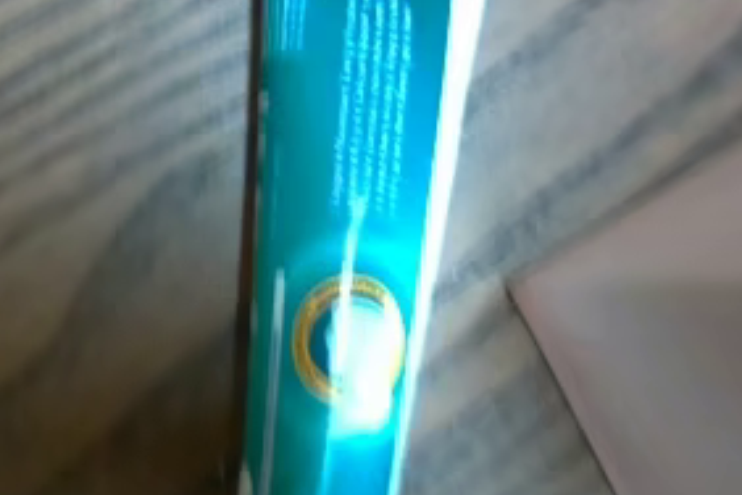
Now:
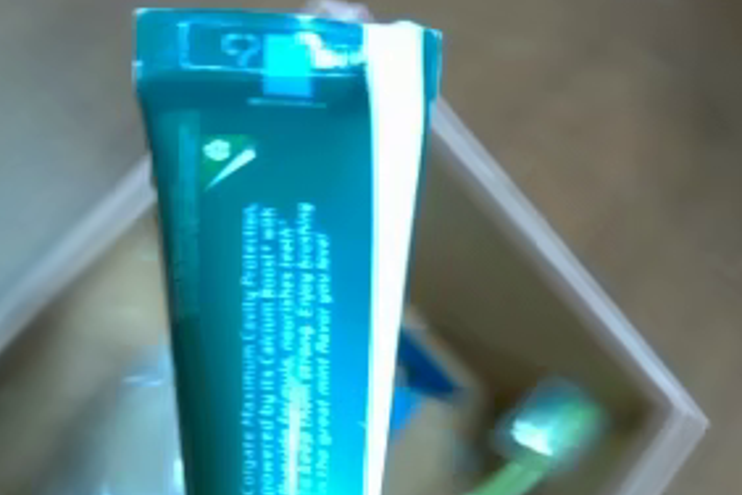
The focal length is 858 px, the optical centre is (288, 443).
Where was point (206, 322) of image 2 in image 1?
moved
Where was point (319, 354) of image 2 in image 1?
moved
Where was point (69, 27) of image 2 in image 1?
out of view
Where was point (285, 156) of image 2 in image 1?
moved
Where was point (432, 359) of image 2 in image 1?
out of view
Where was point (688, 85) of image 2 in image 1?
out of view
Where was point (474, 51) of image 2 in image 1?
out of view
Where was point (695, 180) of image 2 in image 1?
out of view
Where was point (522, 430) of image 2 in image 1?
out of view
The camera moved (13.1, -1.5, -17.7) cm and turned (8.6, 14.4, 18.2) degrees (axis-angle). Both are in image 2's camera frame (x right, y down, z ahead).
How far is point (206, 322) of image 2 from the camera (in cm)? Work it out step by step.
Same point in image 1: it moved, so can't triangulate
Depth ≈ 6.6 cm
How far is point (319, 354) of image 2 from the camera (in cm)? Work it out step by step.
Same point in image 1: it moved, so can't triangulate
Depth ≈ 6.6 cm
